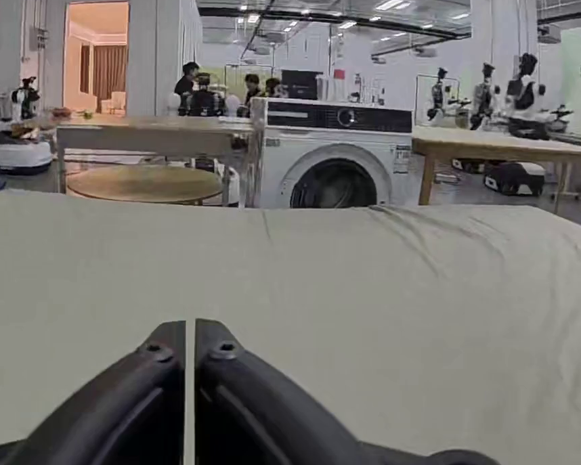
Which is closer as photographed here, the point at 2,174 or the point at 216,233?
the point at 216,233

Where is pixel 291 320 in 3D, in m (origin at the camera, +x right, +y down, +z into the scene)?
(0.005, 0.117, 0.513)

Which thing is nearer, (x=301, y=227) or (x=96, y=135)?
(x=301, y=227)

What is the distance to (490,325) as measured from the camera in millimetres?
524

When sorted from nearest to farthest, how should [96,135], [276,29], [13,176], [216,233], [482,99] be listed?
[216,233]
[96,135]
[13,176]
[482,99]
[276,29]

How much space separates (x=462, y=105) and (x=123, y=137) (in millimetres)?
6366

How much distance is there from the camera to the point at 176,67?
5.590 m

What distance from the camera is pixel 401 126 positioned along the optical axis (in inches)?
56.27

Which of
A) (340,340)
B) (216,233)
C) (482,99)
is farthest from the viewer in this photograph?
(482,99)

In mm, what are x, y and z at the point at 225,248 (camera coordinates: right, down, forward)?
(-121, 30, 721)

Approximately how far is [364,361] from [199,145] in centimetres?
120.0

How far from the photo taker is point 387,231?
0.886 metres

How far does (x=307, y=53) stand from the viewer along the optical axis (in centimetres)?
760.8

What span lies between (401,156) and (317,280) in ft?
3.227

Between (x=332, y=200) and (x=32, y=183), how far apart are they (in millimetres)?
2855

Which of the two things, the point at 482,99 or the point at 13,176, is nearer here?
the point at 13,176

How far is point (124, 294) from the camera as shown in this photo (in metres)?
0.506

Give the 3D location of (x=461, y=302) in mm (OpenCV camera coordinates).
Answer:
(274, 117, 589)

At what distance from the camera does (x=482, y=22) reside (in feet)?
18.798

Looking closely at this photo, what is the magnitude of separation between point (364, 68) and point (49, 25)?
20.701 feet

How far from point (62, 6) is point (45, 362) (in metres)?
6.739

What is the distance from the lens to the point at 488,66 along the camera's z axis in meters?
4.839

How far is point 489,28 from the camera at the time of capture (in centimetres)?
561.6
